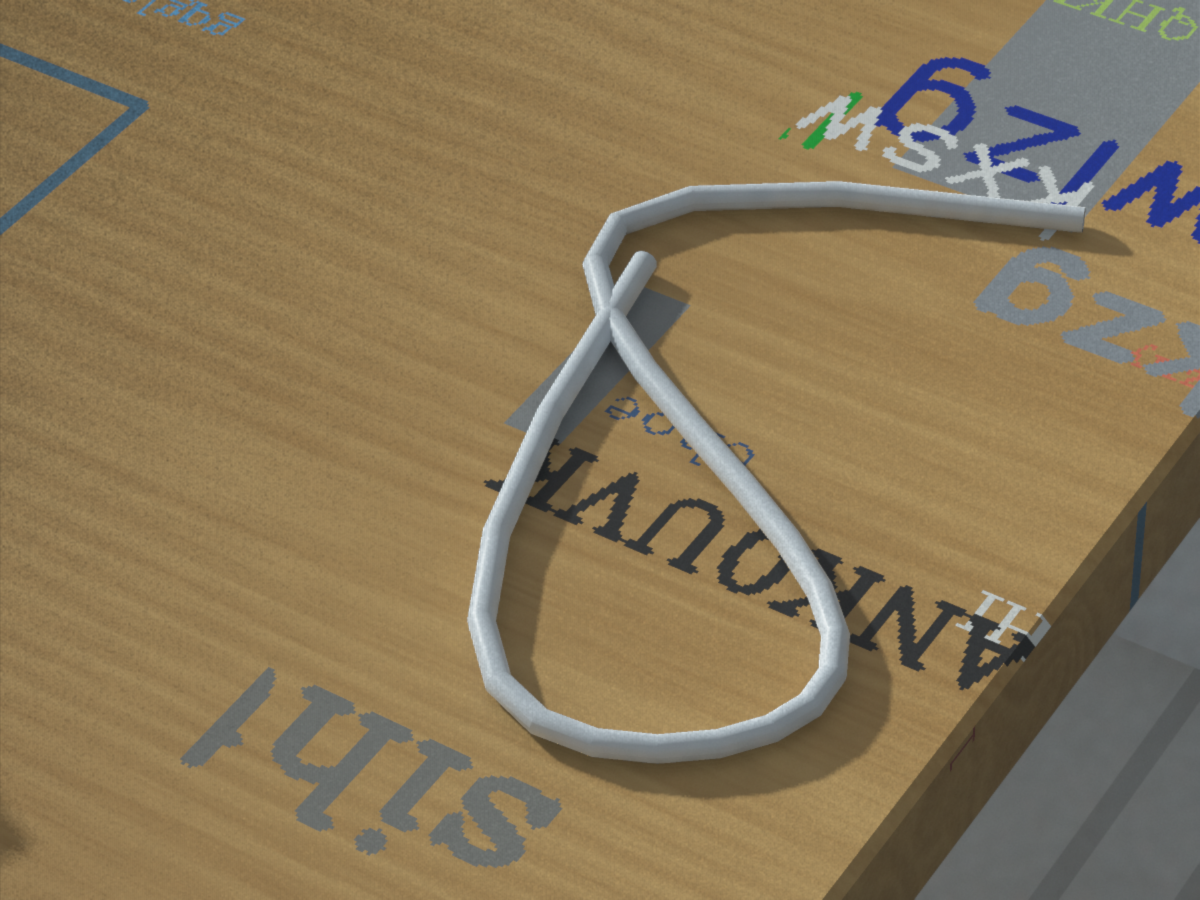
Between pixel x=1191, y=827 and pixel x=626, y=297, which is further from where the shot was taken?
A: pixel x=626, y=297 B: pixel x=1191, y=827
Answer: B
Between pixel x=92, y=421 and pixel x=1059, y=892, which is further from where the shot was taken?
A: pixel x=1059, y=892 B: pixel x=92, y=421
Answer: A
Between pixel x=483, y=608 and pixel x=173, y=1, which is further from where the shot was taken?
A: pixel x=173, y=1 B: pixel x=483, y=608
Answer: A
What depth would a depth sensor at the camera report for pixel x=696, y=210?
A: 496 mm B: 1083 mm C: 336 mm D: 733 mm
Answer: D
How far apart are pixel x=626, y=297 and pixel x=1059, y=892 in real space, point to point?
A: 1495 mm B: 1022 mm C: 477 mm D: 698 mm
Answer: B
